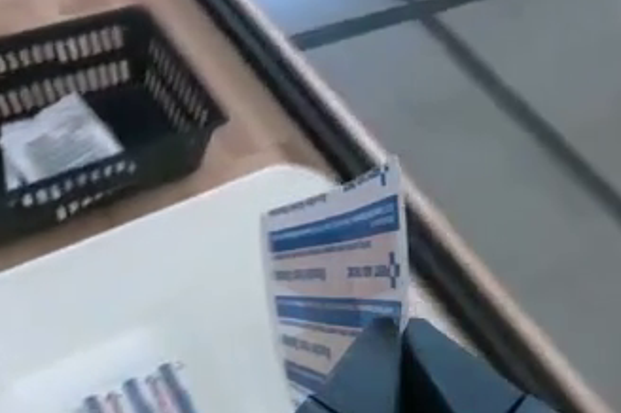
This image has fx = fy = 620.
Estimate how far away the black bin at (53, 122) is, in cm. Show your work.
Actual size ≈ 11.2 cm
Edges: (21, 32), (85, 211)
Size in the image = √((85 - 21)² + (211 - 32)²) = 190 px
Depth = focal length · actual size / size in the image = 620 · 11.2 / 190 = 36.5 cm
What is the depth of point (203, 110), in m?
0.358
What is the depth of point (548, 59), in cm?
197.7
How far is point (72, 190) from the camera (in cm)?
32.1
